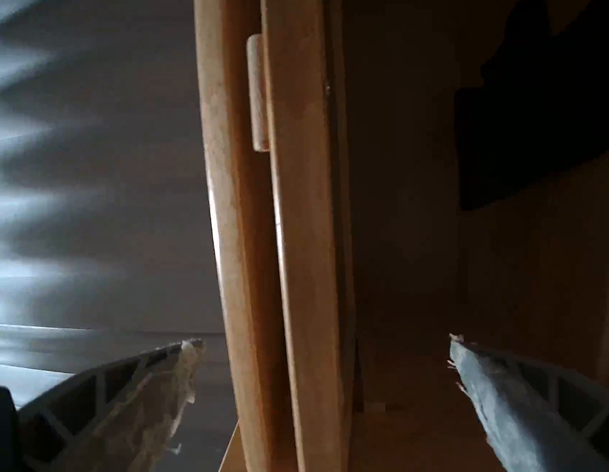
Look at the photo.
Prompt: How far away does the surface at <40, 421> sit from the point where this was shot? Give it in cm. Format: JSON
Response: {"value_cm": 6.1}

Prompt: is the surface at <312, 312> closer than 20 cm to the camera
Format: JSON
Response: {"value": true}

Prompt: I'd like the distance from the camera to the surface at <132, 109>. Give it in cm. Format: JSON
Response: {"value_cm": 98.4}

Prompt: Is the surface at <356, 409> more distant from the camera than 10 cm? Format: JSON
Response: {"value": true}

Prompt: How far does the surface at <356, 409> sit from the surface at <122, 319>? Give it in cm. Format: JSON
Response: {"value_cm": 106.1}

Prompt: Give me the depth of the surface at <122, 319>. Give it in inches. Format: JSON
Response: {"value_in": 42.6}

